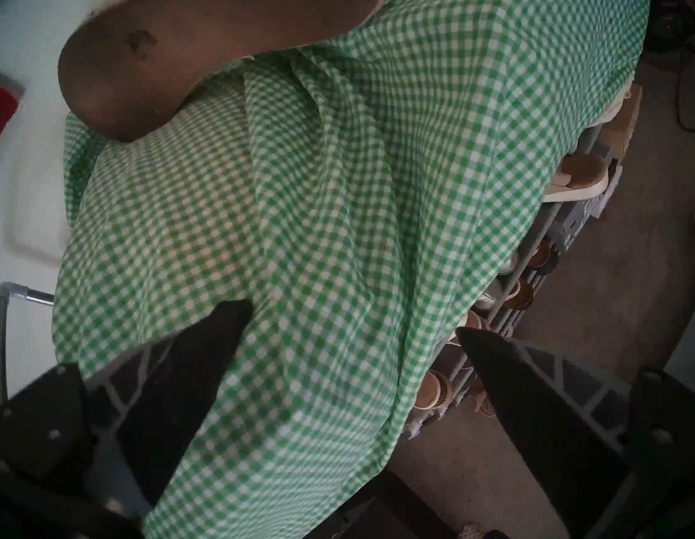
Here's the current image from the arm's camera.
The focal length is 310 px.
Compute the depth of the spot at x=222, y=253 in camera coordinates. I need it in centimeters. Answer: 11.2cm
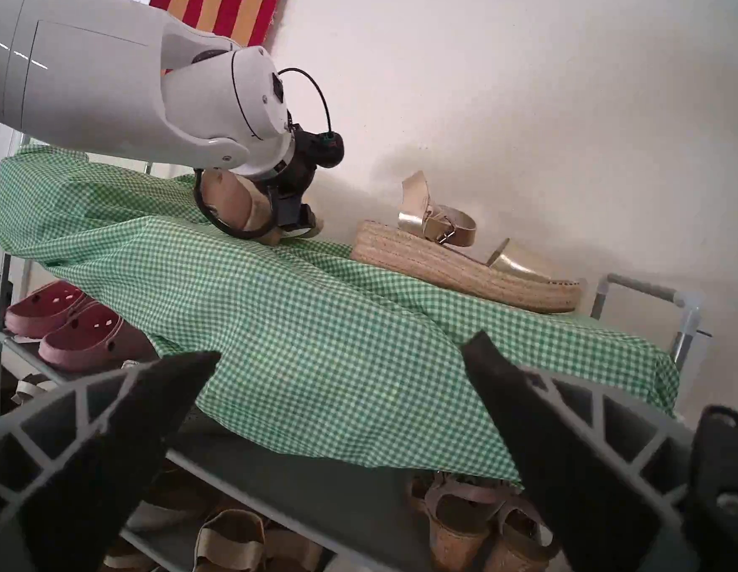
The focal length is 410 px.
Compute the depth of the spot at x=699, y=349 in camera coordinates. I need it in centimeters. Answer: 56.3cm
